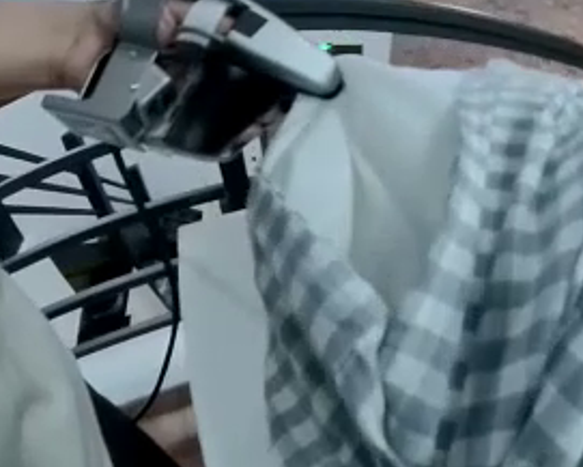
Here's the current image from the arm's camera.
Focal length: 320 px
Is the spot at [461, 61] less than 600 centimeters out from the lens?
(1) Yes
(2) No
1

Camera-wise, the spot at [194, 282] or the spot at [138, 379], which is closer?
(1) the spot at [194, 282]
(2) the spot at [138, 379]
1

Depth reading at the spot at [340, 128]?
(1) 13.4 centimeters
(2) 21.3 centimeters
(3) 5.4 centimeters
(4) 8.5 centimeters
2

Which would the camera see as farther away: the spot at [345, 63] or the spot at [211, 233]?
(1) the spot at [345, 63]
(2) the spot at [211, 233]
2

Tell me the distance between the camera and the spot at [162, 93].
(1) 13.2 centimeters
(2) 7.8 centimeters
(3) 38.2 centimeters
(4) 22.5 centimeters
4

